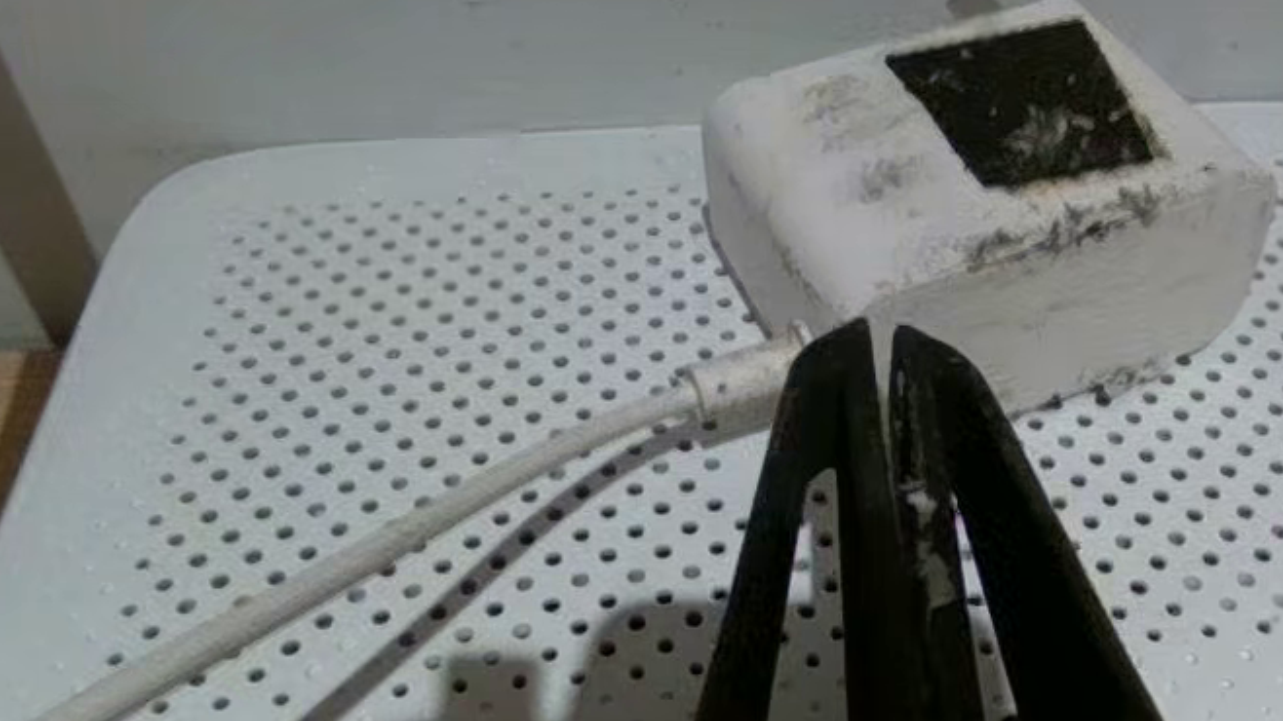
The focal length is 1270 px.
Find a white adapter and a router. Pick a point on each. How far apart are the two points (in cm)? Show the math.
White adapter: at (985, 188), depth ≈ 14.8 cm
Router: at (305, 480), depth ≈ 15.8 cm
Difference in the image plane ≈ 9.0 cm
Depth difference = 15.8 - 14.8 = 1.0 cm
Total distance = √(difference in the image plane² + depth difference²) = √(9.0² + 1.0²) = 9.1 cm
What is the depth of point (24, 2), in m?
0.181
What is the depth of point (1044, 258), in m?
0.143
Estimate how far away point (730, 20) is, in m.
0.202
